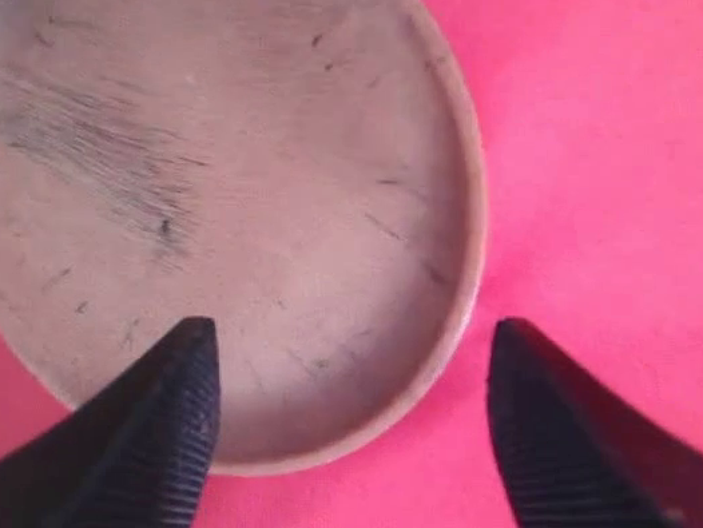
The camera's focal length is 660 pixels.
Operator: Teleop check — nudging the hand 0.9 inches forward, would it still be short of the red cloth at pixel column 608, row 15?
Robot: yes
Operator: How much lateral travel brings the tool tip in line with the red cloth in inches?
Robot: right 2.1
Operator: In the robot's wrist image, does the tool tip move up or down to aim at the red cloth?
Robot: up
